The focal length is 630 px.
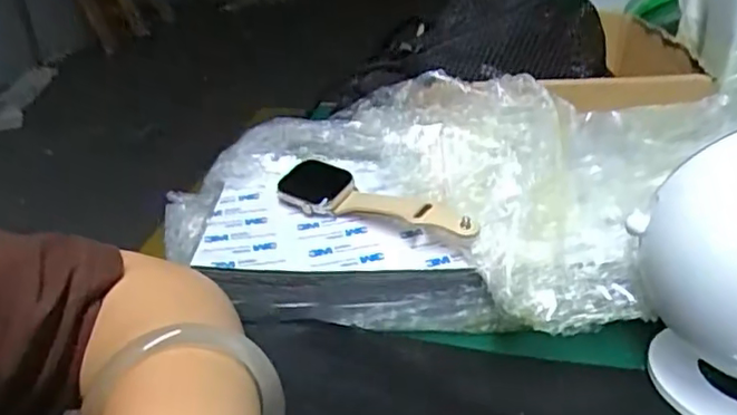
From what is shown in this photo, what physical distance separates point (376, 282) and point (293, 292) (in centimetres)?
4.3

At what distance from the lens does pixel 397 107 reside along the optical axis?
1.350 feet

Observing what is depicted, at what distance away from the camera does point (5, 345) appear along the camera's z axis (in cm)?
22.1

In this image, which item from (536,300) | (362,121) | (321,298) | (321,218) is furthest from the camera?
(362,121)

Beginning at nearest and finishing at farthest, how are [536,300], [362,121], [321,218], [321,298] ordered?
[536,300] → [321,298] → [321,218] → [362,121]

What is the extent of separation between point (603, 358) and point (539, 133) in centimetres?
12.3

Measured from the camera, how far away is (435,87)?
404 mm

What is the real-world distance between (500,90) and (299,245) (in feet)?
0.521

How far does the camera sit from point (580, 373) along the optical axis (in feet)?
0.986

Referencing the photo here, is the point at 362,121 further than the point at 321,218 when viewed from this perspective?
Yes

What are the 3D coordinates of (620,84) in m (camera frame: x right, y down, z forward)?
(0.162, -0.079, 0.405)

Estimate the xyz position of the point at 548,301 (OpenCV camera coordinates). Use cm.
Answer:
(8.4, 4.4, 29.4)

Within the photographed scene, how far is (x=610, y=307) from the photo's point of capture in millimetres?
285

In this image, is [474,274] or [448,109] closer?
[474,274]

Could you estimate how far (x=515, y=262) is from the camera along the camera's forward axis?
11.96 inches

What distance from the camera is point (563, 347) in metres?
0.314

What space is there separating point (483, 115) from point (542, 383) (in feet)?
0.534

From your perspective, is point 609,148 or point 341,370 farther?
point 609,148

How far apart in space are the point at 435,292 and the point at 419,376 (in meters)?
0.044

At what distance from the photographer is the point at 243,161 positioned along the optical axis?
406 mm

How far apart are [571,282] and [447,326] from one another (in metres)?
0.067

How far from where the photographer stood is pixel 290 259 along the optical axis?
0.333 meters

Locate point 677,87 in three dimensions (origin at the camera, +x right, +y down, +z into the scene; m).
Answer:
(0.198, -0.077, 0.402)
